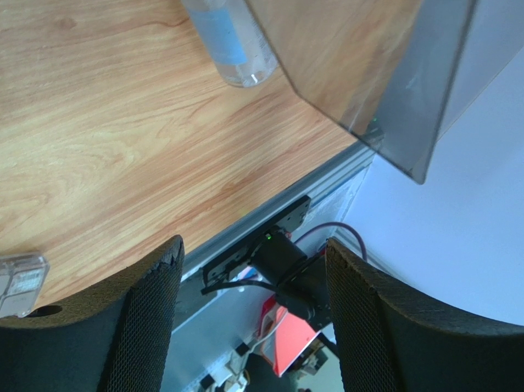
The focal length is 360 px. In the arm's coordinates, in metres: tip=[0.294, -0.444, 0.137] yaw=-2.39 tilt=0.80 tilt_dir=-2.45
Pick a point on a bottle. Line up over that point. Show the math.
Bottle: at (229, 39)
Where the gripper would land: (101, 110)
Gap right in the image ≈ 0.065 m
Gap up in the image ≈ 0.032 m
Image right, in the arm's axes = (cos(yaw), sin(yaw)) = (cos(-2.39), sin(-2.39)) = (-0.731, -0.683)
Image up, in the arm's axes = (-sin(yaw), cos(yaw)) = (0.683, -0.731)
Move = gap right * image right + gap up * image up = 0.065 * (-0.731, -0.683) + 0.032 * (0.683, -0.731) = (-0.026, -0.068) m
Goal = tip + move = (0.294, -0.444) + (-0.026, -0.068) = (0.268, -0.512) m
Distance to move = sqrt((-0.026)^2 + (-0.068)^2) = 0.073 m
Lined up before moving (within 0.02 m)? 0.073 >= 0.02, so no
